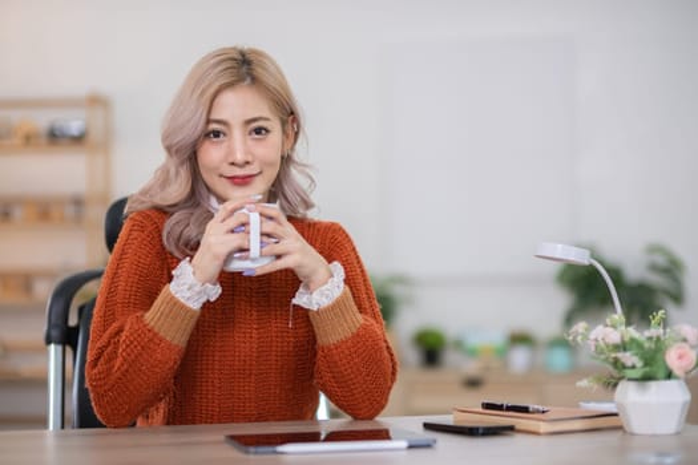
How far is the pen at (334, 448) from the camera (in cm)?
196.5
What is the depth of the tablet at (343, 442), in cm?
199.9
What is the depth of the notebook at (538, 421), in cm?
220.8
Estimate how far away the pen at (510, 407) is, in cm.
226.9
